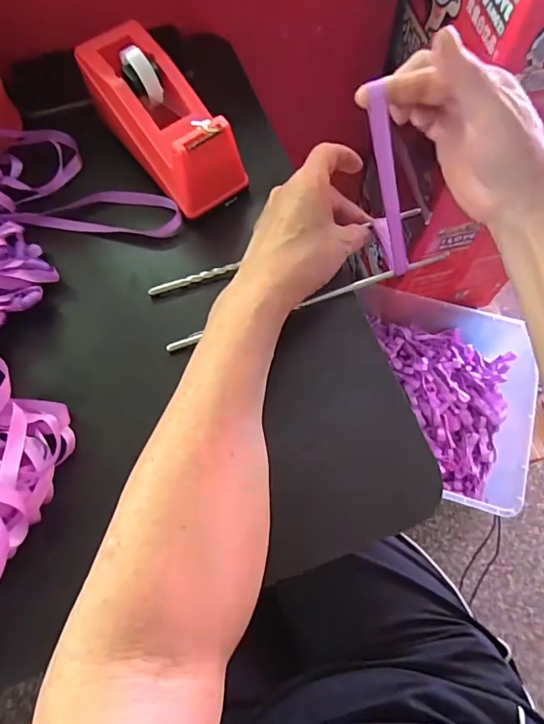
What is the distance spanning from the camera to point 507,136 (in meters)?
0.275

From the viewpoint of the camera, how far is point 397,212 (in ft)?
1.080

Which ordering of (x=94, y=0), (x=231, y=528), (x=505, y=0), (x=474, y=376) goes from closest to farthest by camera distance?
1. (x=231, y=528)
2. (x=505, y=0)
3. (x=94, y=0)
4. (x=474, y=376)

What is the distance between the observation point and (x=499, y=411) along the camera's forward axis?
74.1 cm

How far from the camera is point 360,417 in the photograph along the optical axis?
1.030 ft

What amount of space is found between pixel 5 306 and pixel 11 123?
0.657 feet

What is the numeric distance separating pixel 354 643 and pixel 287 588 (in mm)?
82

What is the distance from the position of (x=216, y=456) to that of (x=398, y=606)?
331 millimetres

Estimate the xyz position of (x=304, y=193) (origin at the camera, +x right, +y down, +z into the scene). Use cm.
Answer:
(2.2, -11.2, 31.3)

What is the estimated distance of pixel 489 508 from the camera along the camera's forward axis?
2.038 feet

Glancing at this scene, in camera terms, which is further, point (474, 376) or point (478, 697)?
point (474, 376)

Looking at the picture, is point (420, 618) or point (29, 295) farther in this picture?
point (420, 618)

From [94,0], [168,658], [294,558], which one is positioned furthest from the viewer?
[94,0]

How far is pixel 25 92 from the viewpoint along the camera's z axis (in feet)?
1.429

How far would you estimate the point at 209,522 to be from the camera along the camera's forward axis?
243 millimetres

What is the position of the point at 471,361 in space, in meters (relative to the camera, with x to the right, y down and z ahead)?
(0.331, -0.001, 0.777)

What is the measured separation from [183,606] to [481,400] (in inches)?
25.46

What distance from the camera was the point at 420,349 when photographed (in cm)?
78.1

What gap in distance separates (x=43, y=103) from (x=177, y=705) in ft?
1.640

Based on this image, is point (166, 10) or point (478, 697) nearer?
point (478, 697)

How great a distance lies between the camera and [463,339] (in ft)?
2.600

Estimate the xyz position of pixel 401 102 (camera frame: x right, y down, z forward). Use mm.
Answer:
(82, -163, 296)

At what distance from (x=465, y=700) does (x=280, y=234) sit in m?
0.406
